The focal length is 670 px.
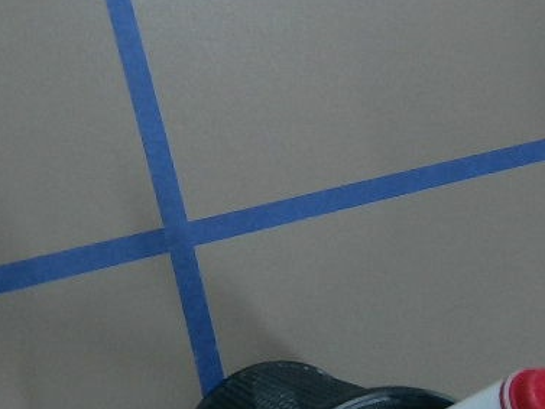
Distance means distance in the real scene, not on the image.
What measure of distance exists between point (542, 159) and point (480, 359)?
3.92 inches

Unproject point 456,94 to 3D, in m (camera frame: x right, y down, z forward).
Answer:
(0.085, -0.051, 0.311)

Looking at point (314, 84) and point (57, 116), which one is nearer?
point (57, 116)

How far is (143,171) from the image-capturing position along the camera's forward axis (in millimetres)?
262

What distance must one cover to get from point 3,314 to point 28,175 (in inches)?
2.04

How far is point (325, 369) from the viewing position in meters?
0.276

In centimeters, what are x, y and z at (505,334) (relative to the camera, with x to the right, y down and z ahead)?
(10.4, 5.8, 30.5)

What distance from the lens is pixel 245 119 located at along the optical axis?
0.909ft

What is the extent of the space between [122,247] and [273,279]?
0.063 metres

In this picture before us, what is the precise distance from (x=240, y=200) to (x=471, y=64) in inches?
5.16

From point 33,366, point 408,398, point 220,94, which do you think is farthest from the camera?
point 220,94

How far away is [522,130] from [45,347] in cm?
23.3

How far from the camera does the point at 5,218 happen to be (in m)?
0.244

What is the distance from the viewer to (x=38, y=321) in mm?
244

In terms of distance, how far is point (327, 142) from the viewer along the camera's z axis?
0.288 metres

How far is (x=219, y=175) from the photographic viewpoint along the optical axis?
0.889 ft

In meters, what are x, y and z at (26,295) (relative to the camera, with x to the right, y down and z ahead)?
(-0.091, 0.034, 0.243)

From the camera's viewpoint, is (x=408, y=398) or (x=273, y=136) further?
(x=273, y=136)

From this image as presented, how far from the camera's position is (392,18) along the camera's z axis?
0.997ft

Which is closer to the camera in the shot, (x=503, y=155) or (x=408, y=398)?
(x=408, y=398)

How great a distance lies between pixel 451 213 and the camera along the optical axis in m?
0.303

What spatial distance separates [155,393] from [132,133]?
101 mm

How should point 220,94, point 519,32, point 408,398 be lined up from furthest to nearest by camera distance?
point 519,32 → point 220,94 → point 408,398
